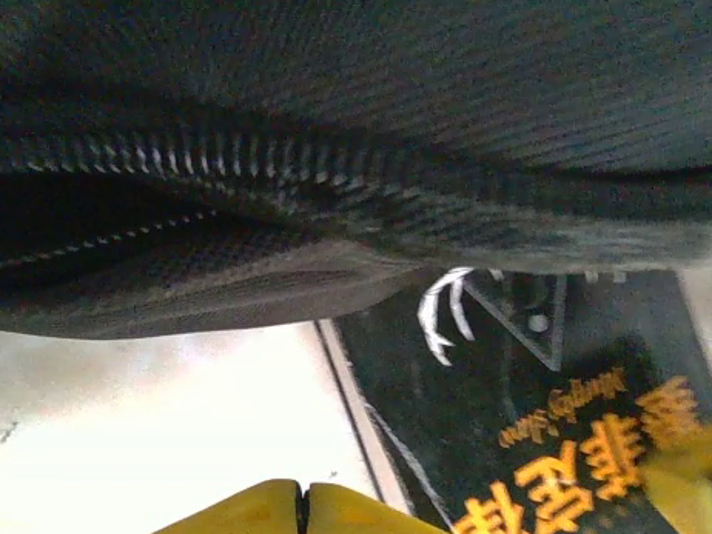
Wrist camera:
[INFO] distance camera to the spot at 184,436 (inches): 6.9
[INFO] the spot at 282,527 camera depth (inches): 2.9
[INFO] more distant: the spot at 632,303 or the spot at 208,523: spot at 632,303
[INFO] depth to the spot at 609,307 (inches): 9.2
[INFO] nearer to lens (the spot at 213,523 / the spot at 538,450): spot at 213,523
[INFO] measured distance the spot at 632,303 to the spot at 208,523 (inches): 8.1
[INFO] real distance the spot at 282,527 to the spot at 213,523 (inches): 0.3
